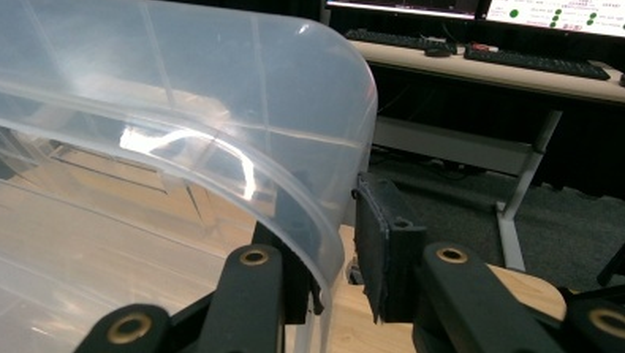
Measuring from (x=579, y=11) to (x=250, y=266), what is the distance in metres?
1.601

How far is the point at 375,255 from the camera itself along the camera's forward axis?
7.9 cm

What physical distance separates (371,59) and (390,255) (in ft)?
3.597

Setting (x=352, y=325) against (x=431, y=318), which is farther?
(x=352, y=325)

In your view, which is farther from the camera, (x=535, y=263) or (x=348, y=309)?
(x=535, y=263)

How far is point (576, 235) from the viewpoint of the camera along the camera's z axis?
64.45 inches

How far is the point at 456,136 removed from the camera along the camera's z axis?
5.170 feet

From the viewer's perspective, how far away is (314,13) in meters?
1.776

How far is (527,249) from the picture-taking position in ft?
4.983

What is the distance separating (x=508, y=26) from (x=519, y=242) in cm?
91.5

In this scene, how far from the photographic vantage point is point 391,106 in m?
1.844

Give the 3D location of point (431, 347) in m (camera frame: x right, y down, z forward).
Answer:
(0.023, 0.033, 0.066)

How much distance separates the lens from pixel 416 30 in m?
1.509

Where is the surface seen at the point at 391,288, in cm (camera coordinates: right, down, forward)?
(1.7, 2.4, 7.4)

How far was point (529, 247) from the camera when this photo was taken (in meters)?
1.527

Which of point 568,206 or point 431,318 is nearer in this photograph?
point 431,318

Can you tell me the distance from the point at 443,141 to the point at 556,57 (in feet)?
1.688

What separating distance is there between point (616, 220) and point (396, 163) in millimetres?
1115

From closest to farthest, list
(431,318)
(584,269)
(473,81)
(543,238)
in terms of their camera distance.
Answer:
(431,318) → (473,81) → (584,269) → (543,238)

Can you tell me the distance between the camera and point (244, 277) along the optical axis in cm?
6.3

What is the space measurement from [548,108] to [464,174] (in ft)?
3.466

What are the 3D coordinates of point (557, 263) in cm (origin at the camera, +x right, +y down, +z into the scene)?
(102.8, 36.5, 146.1)

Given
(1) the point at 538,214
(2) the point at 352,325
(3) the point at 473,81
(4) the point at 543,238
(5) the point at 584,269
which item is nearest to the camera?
(2) the point at 352,325
